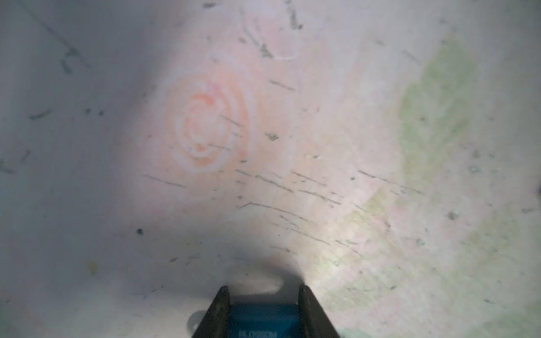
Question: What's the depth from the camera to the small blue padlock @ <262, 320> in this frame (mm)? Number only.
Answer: 81

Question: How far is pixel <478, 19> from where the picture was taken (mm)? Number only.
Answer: 74

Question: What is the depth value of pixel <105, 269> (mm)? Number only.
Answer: 89

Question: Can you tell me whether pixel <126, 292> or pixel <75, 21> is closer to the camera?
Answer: pixel <75, 21>

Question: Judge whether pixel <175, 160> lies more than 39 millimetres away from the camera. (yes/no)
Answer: yes

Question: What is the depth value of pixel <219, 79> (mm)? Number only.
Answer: 76

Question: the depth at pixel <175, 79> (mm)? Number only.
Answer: 75

